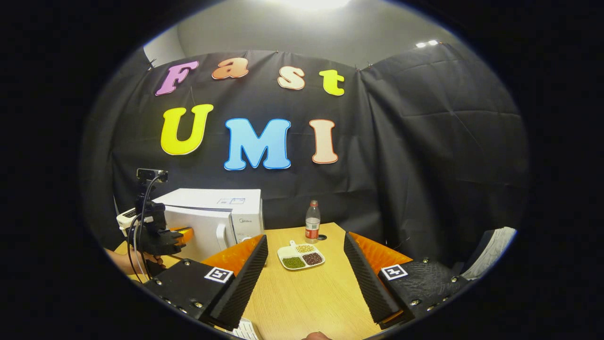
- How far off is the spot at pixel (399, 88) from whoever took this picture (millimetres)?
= 691
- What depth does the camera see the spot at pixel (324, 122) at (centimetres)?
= 86.1
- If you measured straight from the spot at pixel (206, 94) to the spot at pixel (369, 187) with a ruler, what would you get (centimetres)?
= 119.6
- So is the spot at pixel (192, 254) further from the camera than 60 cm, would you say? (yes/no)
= no
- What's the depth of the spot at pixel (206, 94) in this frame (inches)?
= 24.6
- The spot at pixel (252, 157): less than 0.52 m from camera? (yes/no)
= no
